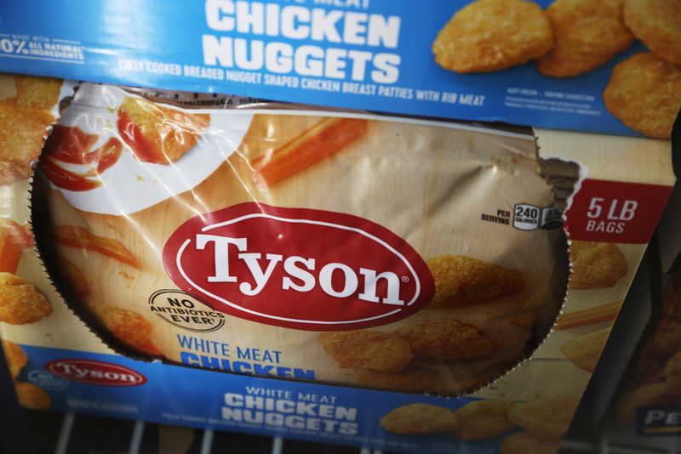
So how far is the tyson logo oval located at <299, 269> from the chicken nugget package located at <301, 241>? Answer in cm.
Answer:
around 2.1 centimetres
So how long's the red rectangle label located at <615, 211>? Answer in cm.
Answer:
around 5.8 centimetres
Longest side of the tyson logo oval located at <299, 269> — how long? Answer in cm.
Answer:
around 16.7 centimetres
